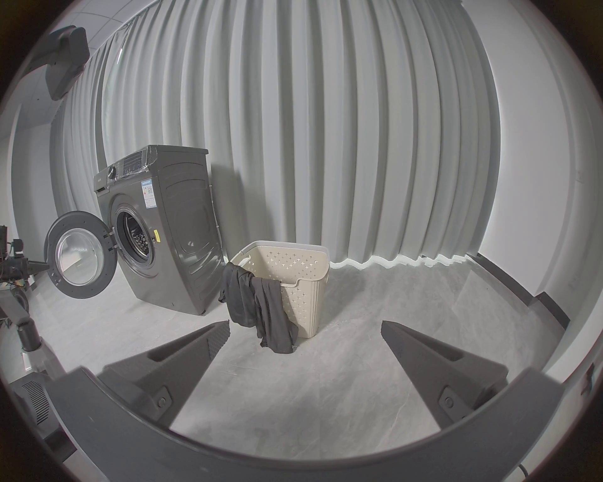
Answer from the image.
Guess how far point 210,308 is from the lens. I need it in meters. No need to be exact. The depth is 0.82 m.
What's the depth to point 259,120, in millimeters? Depth: 890 mm.
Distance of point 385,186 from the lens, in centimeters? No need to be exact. 102 cm.
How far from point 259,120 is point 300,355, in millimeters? My estimate is 1322 mm.
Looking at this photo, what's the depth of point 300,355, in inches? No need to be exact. About 24 in from the camera.
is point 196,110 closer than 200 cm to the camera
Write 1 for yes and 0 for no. 1
